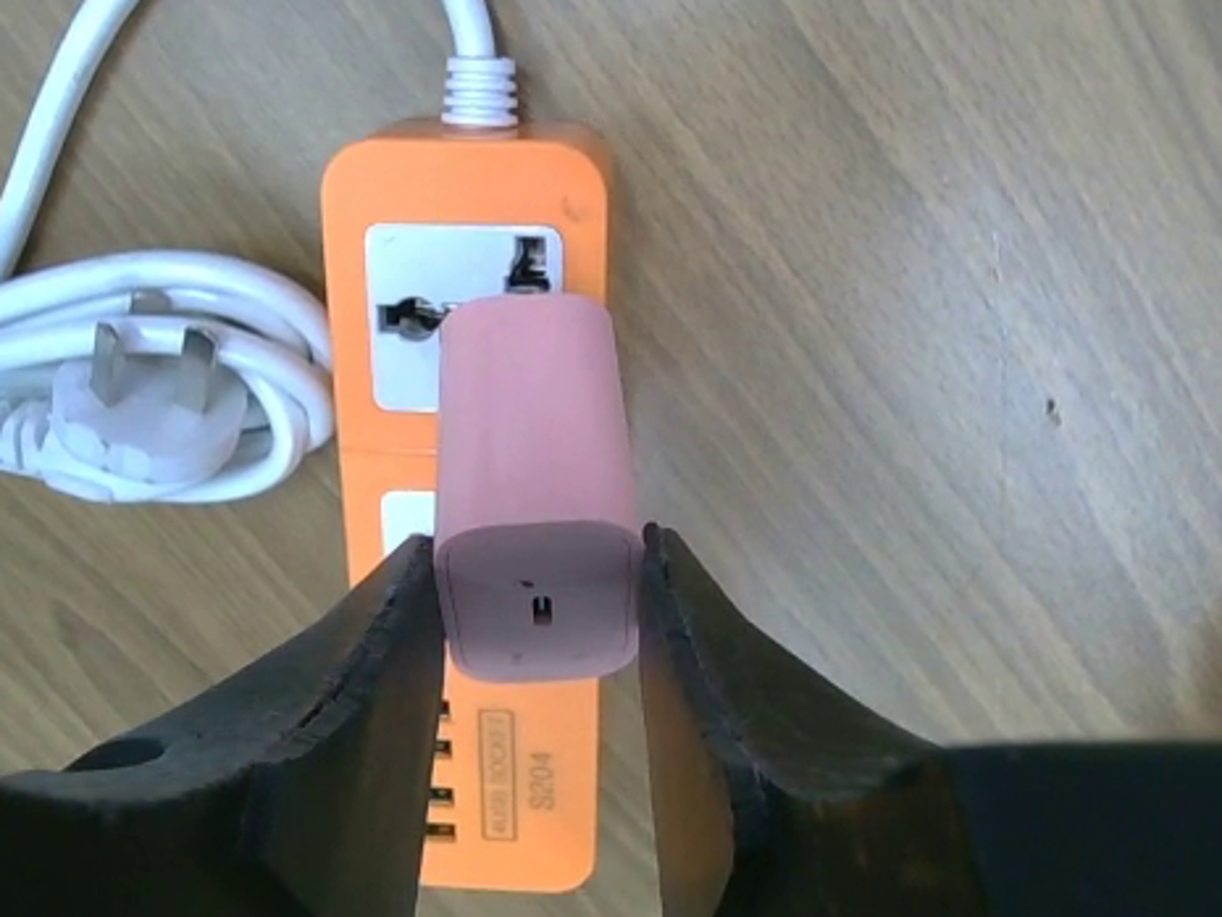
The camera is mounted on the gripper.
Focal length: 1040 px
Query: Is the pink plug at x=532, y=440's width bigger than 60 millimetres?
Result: No
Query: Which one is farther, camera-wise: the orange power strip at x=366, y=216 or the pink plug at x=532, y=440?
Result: orange power strip
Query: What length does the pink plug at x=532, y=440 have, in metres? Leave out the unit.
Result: 0.057
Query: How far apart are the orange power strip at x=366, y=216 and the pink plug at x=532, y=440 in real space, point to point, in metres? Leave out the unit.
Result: 0.057
